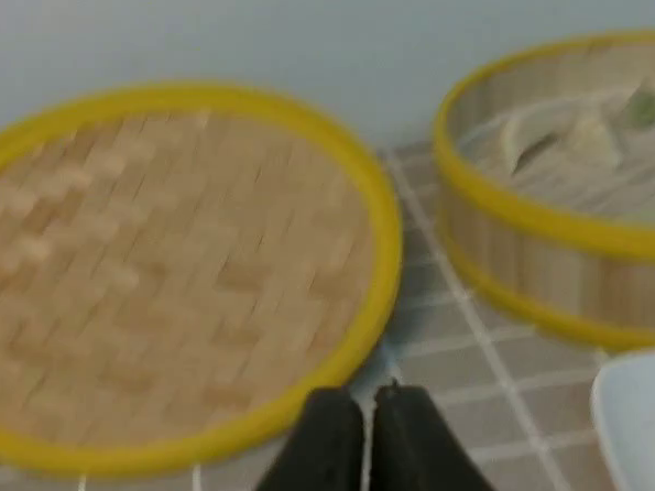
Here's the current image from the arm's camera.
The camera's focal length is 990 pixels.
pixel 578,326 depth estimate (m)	0.472
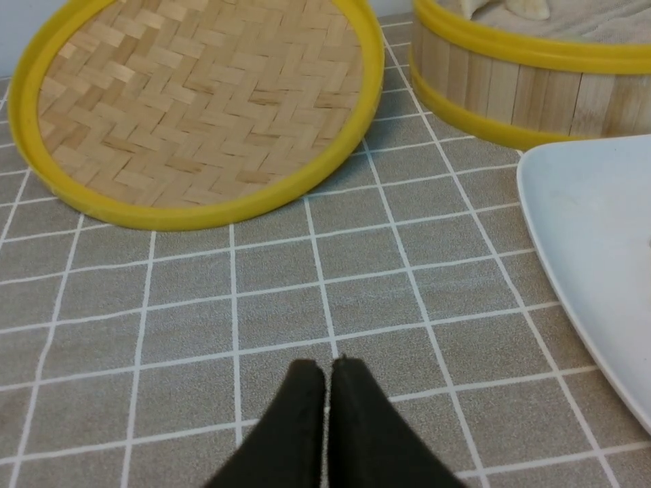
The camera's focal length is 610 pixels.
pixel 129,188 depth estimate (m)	0.401
